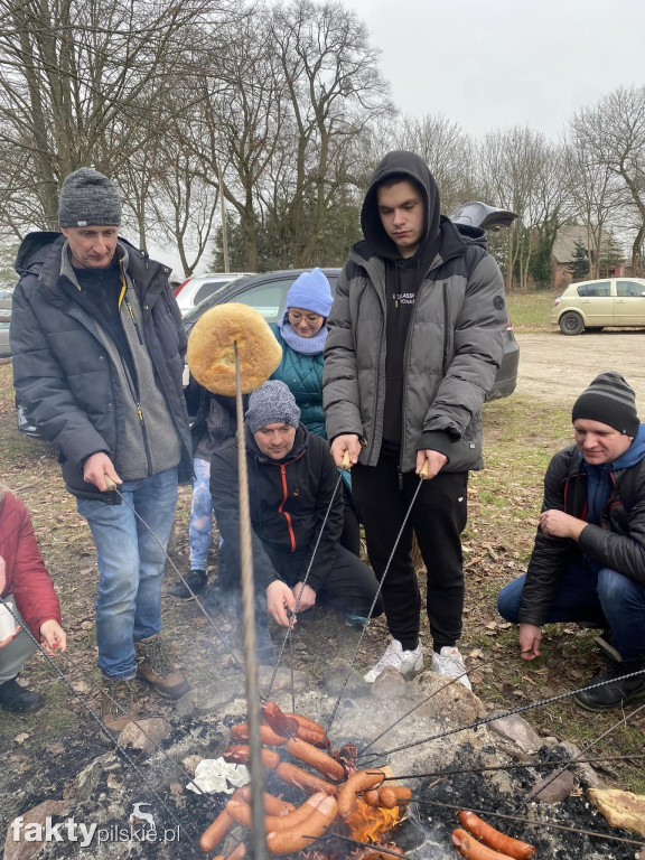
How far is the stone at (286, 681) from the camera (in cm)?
257.4
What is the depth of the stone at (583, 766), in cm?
203.9
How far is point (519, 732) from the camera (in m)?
2.213
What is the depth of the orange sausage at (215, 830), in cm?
170.1
